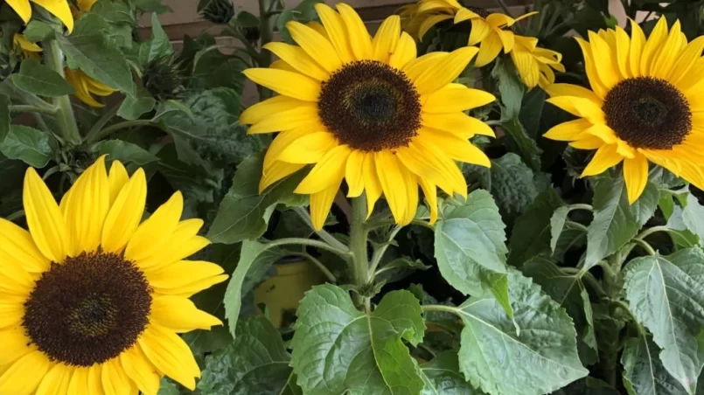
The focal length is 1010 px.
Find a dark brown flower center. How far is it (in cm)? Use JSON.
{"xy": [87, 308], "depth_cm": 51.1}
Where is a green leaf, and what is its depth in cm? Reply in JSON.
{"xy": [474, 248], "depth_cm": 59.2}
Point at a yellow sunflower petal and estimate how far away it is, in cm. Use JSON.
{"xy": [87, 209], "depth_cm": 51.4}
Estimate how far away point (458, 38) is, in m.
0.70
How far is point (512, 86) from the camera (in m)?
0.68
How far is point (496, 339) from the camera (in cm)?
62.1
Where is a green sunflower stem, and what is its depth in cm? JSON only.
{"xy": [359, 249], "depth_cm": 61.2}
